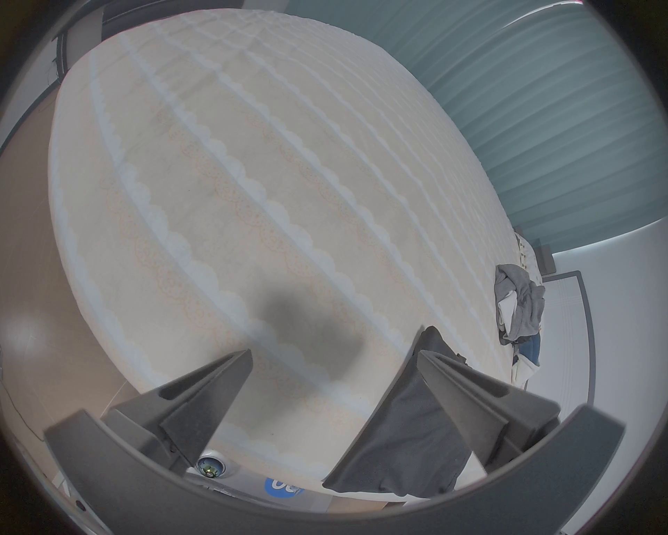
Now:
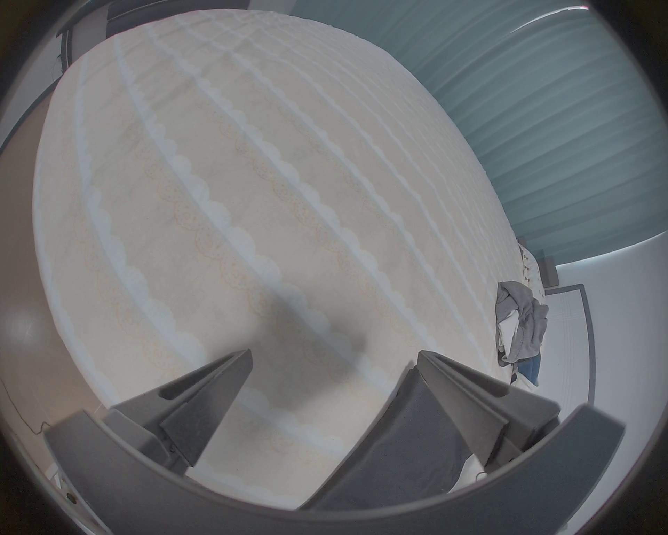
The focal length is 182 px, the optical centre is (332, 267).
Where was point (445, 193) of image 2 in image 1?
[443, 181]
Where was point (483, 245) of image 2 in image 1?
[479, 230]
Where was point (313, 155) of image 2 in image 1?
[330, 144]
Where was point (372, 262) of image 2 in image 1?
[384, 235]
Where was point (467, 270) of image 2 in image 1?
[466, 250]
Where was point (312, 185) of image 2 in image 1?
[332, 169]
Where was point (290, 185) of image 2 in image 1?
[313, 168]
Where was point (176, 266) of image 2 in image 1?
[219, 232]
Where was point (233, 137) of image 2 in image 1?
[261, 126]
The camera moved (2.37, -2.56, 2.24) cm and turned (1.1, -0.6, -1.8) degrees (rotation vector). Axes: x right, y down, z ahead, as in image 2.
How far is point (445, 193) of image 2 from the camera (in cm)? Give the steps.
In image 1: (443, 181)
Lens distortion: too large to triangulate
Estimated depth ≈ 32.0 cm
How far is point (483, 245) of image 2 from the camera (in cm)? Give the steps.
In image 1: (479, 230)
Lens distortion: too large to triangulate
Estimated depth ≈ 38.6 cm
